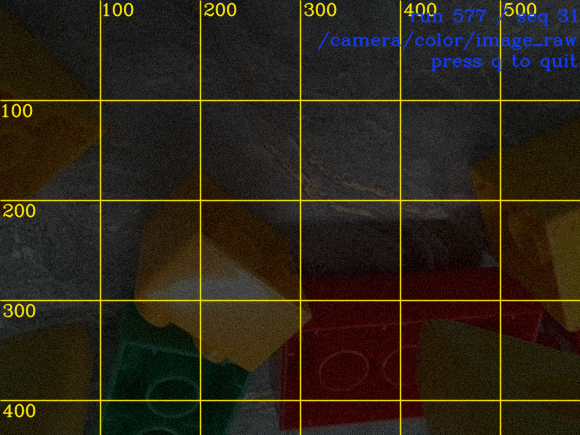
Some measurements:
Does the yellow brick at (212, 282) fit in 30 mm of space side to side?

no

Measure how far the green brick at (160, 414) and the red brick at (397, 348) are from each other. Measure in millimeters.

Roughly 59 mm in a straight line.

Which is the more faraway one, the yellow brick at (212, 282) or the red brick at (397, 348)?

The red brick is more distant.

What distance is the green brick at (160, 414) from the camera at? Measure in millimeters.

Depth: 122 mm.

